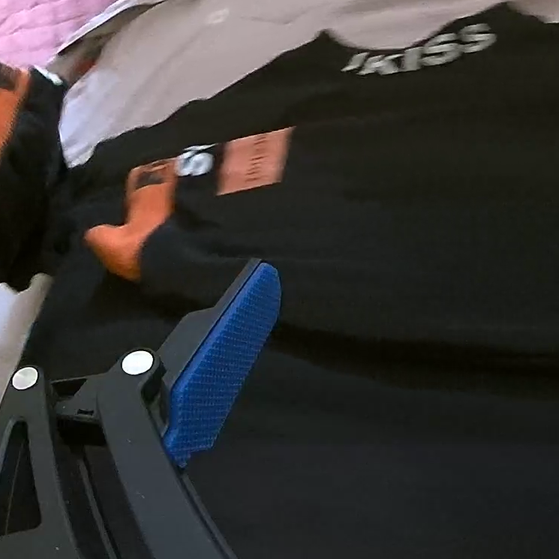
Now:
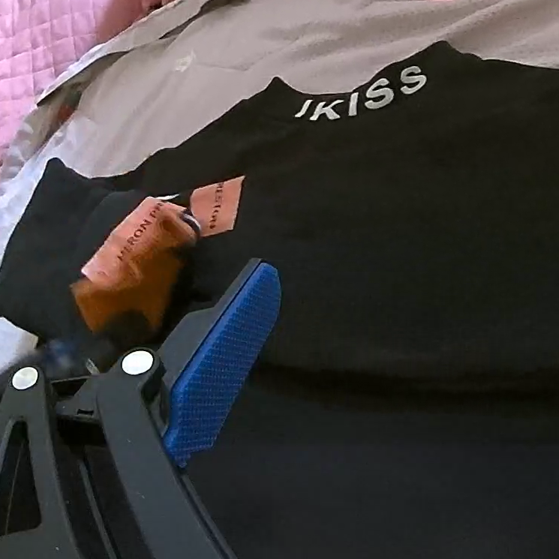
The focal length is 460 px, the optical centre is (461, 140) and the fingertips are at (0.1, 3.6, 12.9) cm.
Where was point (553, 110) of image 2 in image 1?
out of view
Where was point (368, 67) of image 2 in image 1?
[425, 24]
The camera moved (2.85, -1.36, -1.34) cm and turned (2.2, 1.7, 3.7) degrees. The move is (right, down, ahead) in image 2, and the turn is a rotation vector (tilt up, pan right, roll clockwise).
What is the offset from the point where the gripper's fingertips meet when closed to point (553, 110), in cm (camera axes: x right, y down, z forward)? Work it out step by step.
Same point in image 1: out of view, so can't triangulate
Estimated depth ≈ 23.4 cm
Right of the camera = (x - centre x) * depth / focal length = (553 - 461) * 23.4 / 460 = 4.7 cm
Down from the camera = (y - centre y) * depth / focal length = (110 - 140) * 23.4 / 460 = -1.5 cm
From the fingertips = (right, down, depth) - fingertips = (4.7, -1.5, 23.4) - (0.1, 3.6, 12.9) = (4.6, -5.1, 10.5) cm
Between the fingers? no
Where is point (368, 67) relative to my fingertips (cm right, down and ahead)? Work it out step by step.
Same point in image 1: (425, 24)
Lens distortion: small
Without the rotation = (425, 24) rotated by (-2.2, -1.7, -3.7) degrees = (405, 45)
Disparity in x = 405 - 368 = 37 px
Pixels from centre = 405 - 461 = -56 px
Depth = (focal length * move right - pixels from centre * move ahead) / disparity = (460 * 2.85 - (-56) * (-1.34)) / 37 = (1311 - 75.04) / 37 = 1235.96 / 37 = 33.4 cm
Right of the camera ≈ -6.9 cm
Down from the camera ≈ -5.4 cm
From the fingertips = (right, down, depth) - fingertips = (-6.9, -5.4, 33.4) - (0.1, 3.6, 12.9) = (-7.0, -9.0, 20.5) cm
Between the fingers? no
